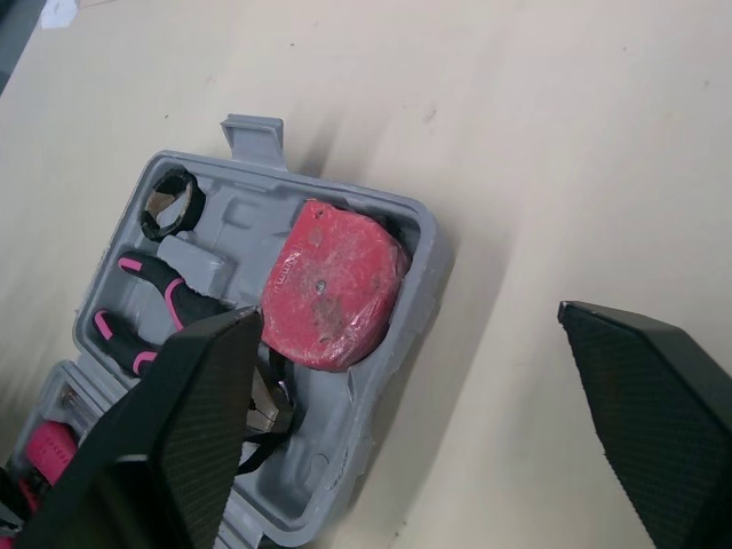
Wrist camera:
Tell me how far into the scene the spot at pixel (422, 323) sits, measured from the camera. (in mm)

around 152 mm

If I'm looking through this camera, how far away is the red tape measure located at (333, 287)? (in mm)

around 160 mm

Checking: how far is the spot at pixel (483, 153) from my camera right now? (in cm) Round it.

around 17 cm

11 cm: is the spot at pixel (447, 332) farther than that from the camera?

yes

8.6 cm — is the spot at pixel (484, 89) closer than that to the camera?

no

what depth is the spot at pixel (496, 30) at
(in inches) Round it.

around 7 in

